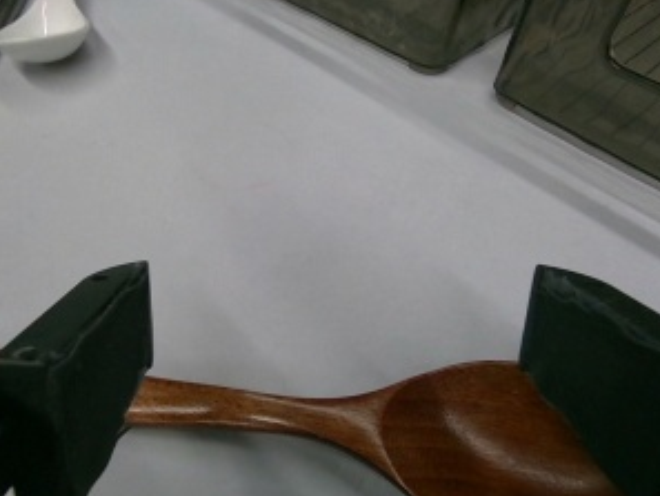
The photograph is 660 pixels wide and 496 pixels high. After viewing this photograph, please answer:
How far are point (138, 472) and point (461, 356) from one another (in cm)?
8.9

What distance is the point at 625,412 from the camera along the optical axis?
0.074 m

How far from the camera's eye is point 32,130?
0.189m

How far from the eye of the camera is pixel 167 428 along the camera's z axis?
119 millimetres

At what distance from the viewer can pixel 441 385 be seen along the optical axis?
0.121 m

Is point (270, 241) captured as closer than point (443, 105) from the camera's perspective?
Yes

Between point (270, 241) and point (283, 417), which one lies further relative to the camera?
point (270, 241)

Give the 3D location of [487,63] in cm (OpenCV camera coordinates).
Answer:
(7.2, -8.5, 22.9)

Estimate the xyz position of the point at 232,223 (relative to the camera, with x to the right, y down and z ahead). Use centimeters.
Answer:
(-3.3, -0.8, 16.2)

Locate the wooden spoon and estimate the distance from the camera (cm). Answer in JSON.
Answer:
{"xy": [438, 428], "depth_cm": 11.5}

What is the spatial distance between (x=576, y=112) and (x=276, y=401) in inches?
6.06

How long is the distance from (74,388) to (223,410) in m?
0.058

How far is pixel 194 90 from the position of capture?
209 mm

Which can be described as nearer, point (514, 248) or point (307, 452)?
point (307, 452)

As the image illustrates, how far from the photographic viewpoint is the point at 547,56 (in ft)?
0.602

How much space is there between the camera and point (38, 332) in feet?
0.207

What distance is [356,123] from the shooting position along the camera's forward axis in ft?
0.651

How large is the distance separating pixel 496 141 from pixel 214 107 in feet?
0.379
